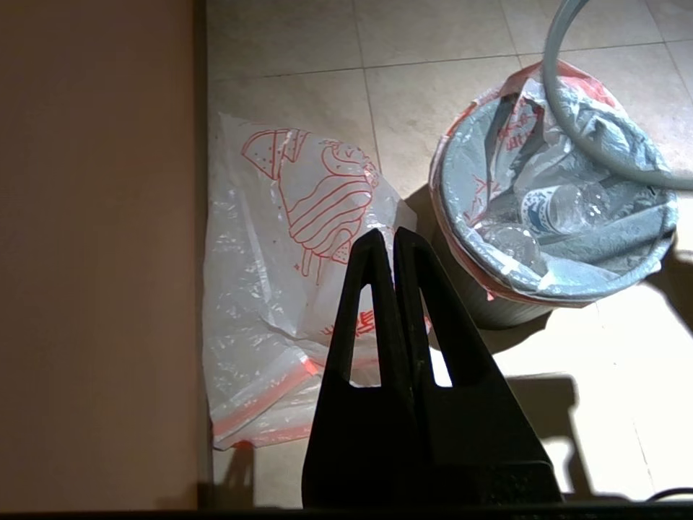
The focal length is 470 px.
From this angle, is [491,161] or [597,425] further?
[597,425]

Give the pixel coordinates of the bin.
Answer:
(505, 308)

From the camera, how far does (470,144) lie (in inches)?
20.76

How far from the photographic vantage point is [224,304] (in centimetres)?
61.9

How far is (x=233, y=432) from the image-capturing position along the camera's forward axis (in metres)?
0.593

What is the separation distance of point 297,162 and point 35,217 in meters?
0.409

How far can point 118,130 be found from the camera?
412 millimetres

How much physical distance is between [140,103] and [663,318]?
2.639 ft

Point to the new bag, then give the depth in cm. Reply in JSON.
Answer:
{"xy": [275, 289], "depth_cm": 63.8}

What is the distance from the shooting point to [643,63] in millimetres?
939

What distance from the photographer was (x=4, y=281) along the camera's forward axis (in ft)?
0.755

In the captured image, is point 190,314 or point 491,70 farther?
point 491,70

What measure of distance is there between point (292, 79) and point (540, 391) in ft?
2.327

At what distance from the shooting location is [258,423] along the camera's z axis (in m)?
0.608

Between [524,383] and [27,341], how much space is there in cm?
65.7

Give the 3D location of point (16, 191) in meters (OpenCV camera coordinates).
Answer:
(-0.177, -0.037, 0.251)

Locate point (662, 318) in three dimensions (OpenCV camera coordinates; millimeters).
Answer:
(503, 94, 741)

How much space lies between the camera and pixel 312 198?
2.061 ft

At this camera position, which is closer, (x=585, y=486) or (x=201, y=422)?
(x=201, y=422)
